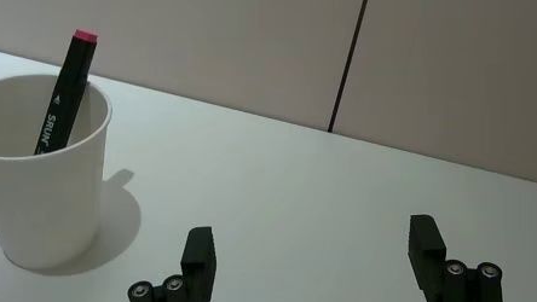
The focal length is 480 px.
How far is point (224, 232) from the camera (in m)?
0.389
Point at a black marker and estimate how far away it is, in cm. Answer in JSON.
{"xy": [74, 76], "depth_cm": 31.0}
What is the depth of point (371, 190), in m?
0.461
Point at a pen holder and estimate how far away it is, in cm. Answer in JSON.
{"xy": [39, 198], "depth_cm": 28.5}
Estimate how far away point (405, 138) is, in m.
0.515
